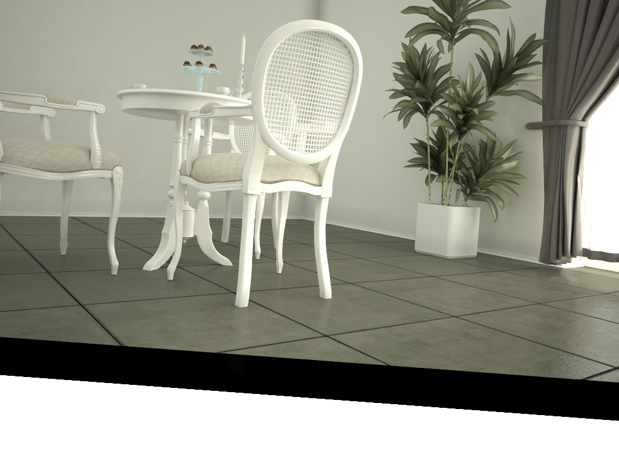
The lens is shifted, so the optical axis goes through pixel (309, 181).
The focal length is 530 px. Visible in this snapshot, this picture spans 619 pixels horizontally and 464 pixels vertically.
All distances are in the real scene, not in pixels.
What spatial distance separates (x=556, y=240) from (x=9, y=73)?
4.19 m

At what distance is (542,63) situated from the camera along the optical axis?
3.45 meters

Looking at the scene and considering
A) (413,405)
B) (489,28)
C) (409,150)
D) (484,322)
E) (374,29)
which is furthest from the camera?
(374,29)

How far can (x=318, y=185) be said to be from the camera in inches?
84.7

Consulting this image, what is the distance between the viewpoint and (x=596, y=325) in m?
2.05

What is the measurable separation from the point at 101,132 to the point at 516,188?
3454 millimetres

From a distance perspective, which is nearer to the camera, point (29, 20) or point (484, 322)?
point (484, 322)

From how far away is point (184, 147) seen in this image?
2769 mm

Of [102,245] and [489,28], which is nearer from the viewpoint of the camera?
[102,245]

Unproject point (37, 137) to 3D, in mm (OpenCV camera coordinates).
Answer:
(-2237, -363, 4383)

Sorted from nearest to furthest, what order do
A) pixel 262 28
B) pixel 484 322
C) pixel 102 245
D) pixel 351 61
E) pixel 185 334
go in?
pixel 185 334
pixel 484 322
pixel 351 61
pixel 102 245
pixel 262 28

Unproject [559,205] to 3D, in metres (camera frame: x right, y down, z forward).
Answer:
(1.53, 0.14, 3.26)

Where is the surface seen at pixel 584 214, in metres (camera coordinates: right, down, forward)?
(1.78, 0.21, 3.46)

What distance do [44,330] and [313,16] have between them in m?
5.03

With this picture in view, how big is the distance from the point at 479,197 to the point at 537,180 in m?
0.41

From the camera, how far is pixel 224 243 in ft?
11.7

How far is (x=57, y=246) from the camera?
2.98 m

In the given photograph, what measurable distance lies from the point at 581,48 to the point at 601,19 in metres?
0.24

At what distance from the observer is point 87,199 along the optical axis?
15.2ft

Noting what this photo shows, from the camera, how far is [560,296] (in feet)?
8.38

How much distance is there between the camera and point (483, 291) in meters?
2.56

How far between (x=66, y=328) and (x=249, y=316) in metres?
0.57

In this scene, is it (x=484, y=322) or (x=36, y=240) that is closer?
(x=484, y=322)
